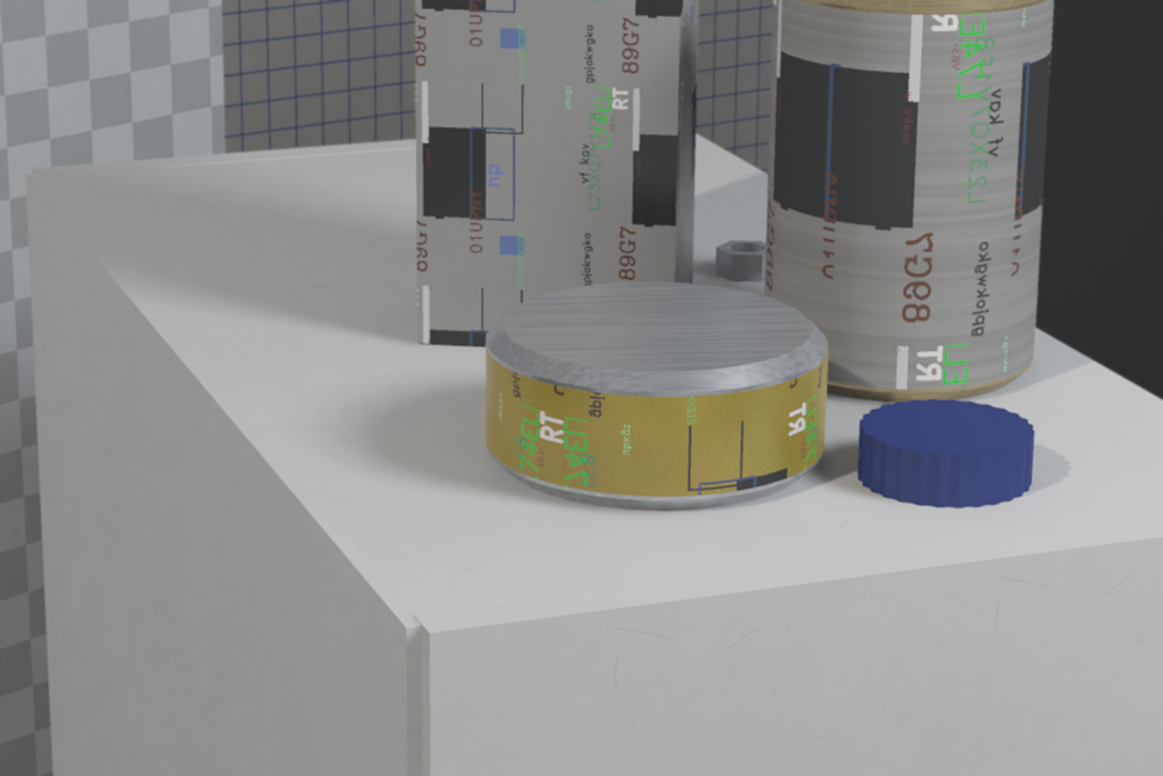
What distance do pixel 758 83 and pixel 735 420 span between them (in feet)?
10.01

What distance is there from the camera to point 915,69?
0.81 m

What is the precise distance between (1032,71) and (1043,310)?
1.17 metres

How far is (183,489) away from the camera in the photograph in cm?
88.1

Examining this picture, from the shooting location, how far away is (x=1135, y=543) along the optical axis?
0.74 m

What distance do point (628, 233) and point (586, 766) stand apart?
0.674ft

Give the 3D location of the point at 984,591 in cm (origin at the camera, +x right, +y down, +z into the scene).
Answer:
(9.3, 4.7, 72.8)

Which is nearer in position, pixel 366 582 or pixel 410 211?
pixel 366 582

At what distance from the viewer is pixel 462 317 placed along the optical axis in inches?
34.56

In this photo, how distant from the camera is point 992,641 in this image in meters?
0.73

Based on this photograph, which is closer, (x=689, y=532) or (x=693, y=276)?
(x=689, y=532)

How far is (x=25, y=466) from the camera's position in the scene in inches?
52.14

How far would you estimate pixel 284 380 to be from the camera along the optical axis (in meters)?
0.85

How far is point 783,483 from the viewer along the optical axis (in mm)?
764

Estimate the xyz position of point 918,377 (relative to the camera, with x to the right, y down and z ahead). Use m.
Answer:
(0.089, -0.003, 0.831)

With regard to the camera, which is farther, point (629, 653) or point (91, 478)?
point (91, 478)

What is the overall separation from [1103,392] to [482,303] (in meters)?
0.17
